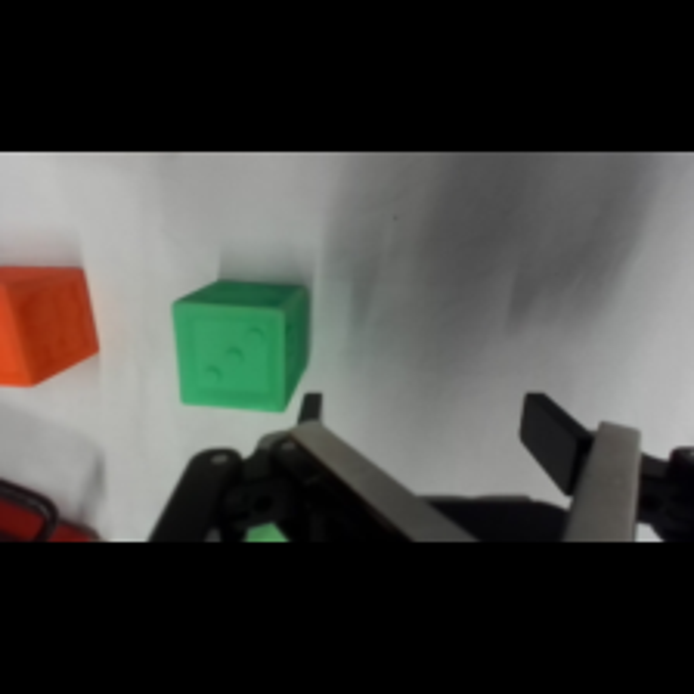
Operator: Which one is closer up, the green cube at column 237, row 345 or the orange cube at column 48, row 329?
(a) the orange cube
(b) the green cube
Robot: (b)
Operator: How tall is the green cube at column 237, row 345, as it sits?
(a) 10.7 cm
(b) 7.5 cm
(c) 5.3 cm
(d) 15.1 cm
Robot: (c)
